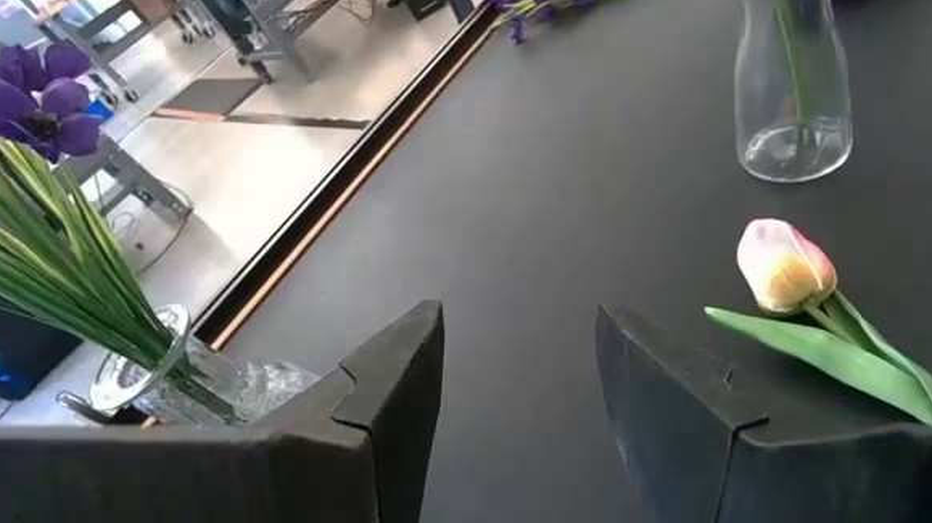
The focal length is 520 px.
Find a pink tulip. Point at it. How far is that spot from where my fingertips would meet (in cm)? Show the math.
Where the fingertips would meet: at (526, 329), depth ≈ 11.0 cm
Pink tulip: at (787, 267), depth ≈ 22.8 cm
Ahead = object depth - fingertip depth = 22.8 - 11.0 = 11.8 cm
Right of the fingertips ≈ 12.6 cm
Down from the fingertips ≈ -0.6 cm
Distance = √(ahead² + right² + down²) = √(11.8² + 12.6² + (-0.6)²) = 17.3 cm
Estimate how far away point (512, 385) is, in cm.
28.9
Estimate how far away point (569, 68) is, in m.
0.49
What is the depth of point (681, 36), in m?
0.45
